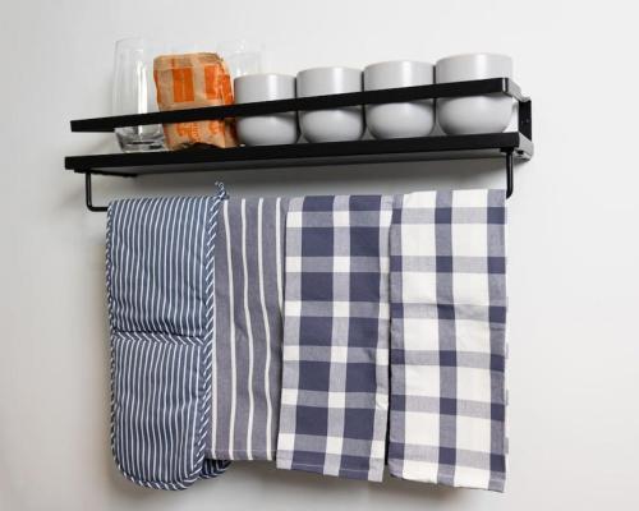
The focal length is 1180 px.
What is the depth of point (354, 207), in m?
1.48
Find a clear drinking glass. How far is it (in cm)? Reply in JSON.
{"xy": [136, 93], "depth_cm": 163.2}
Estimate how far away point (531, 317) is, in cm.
150.0
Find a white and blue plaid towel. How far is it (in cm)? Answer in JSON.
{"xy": [447, 339], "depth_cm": 142.9}
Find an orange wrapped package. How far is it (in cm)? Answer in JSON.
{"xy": [193, 95], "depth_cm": 153.8}
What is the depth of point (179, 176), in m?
1.72
